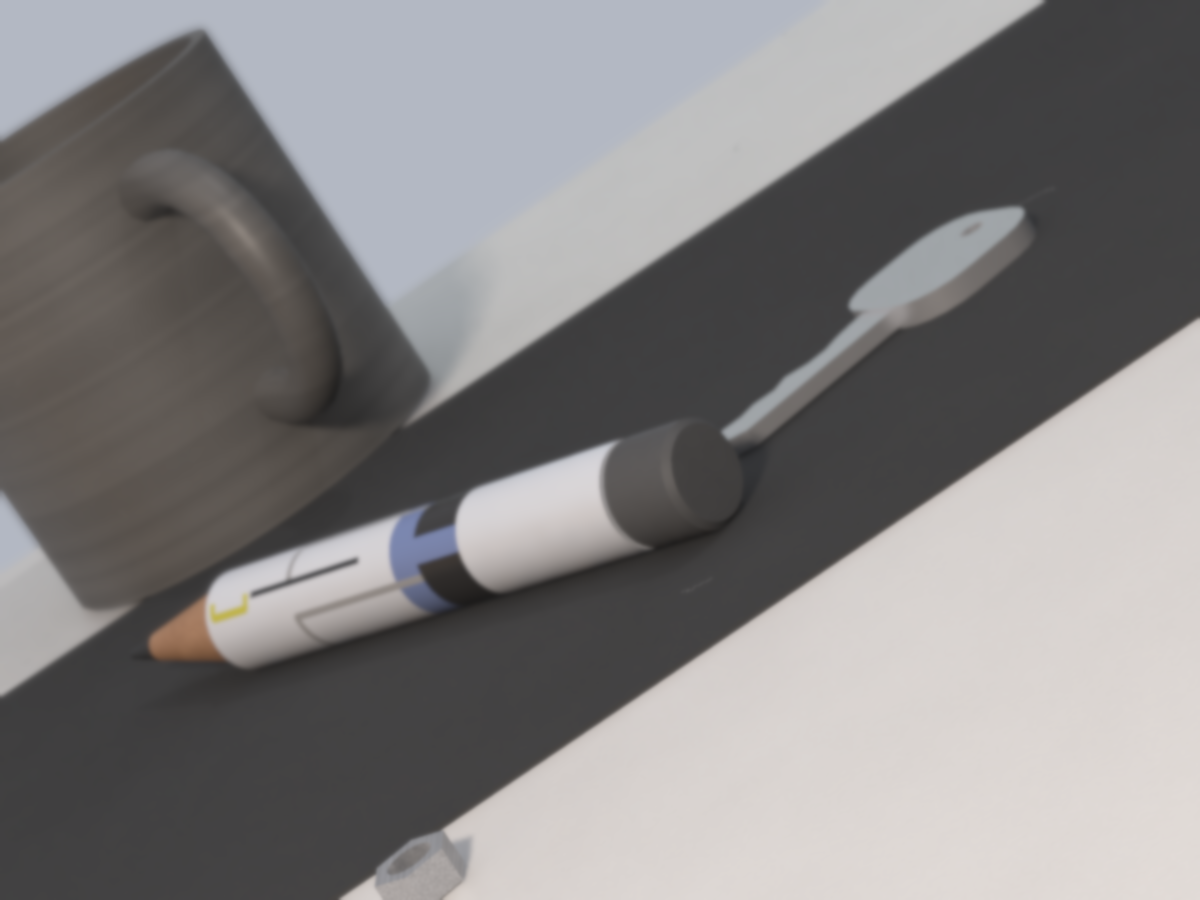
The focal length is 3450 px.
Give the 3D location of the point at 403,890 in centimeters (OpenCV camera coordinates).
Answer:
(-2.4, 5.3, 41.4)

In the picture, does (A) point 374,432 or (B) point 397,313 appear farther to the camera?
(B) point 397,313

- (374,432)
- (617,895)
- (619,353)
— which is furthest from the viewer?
(374,432)

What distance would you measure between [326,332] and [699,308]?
0.211 ft

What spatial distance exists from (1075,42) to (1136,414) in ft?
0.628

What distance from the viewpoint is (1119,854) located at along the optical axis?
0.325m

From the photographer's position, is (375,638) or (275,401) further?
(275,401)

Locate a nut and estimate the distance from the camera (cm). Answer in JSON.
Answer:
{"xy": [421, 870], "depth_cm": 41.4}

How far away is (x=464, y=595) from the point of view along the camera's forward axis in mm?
505

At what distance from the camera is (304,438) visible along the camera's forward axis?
24.66 inches

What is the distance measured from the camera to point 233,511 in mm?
624

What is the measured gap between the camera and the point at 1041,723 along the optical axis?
0.361 meters

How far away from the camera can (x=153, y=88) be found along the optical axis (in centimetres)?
61.7

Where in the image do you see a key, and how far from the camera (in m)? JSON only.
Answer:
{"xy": [897, 305], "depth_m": 0.510}

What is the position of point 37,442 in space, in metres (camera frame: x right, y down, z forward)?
(-0.102, -0.001, 0.626)

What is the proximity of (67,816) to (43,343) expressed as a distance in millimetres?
111

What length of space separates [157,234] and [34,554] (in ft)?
0.447

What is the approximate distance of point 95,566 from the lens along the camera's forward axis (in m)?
0.637

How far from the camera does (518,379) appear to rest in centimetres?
61.9
